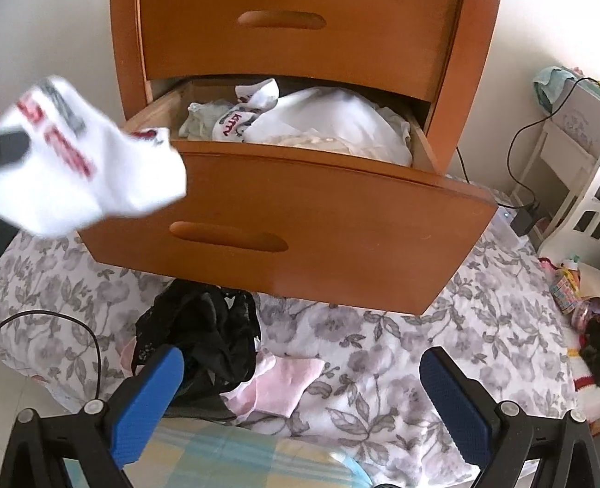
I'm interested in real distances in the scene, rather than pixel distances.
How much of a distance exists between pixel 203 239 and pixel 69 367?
0.321m

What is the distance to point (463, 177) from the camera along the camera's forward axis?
0.699 meters

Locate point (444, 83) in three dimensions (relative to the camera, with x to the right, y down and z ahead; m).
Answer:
(0.167, -0.189, 0.260)

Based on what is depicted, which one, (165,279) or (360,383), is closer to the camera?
(360,383)

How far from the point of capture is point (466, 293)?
0.427m

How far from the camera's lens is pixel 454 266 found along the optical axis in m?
0.204

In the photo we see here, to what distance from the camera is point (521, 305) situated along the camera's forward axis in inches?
16.33

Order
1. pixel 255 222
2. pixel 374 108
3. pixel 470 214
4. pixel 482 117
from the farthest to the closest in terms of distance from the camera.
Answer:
pixel 482 117, pixel 374 108, pixel 255 222, pixel 470 214

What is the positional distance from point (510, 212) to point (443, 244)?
57.7 centimetres

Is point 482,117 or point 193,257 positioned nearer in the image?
point 193,257

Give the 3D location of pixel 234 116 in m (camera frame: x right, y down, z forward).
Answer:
(-0.083, -0.164, 0.331)

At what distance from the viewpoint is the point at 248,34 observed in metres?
0.260

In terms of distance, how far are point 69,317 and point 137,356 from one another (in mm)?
202

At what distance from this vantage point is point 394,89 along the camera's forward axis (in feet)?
0.945

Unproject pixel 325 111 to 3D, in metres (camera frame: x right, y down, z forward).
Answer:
(0.031, -0.162, 0.319)

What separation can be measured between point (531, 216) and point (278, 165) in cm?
59.6

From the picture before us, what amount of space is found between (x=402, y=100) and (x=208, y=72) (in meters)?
0.283

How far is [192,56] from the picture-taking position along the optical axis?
281 mm

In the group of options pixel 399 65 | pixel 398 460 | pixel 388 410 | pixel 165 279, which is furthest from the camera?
pixel 165 279

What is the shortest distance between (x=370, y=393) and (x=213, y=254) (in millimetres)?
253

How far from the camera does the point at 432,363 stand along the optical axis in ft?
0.309

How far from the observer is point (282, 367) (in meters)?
0.317

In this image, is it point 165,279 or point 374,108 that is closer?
point 374,108
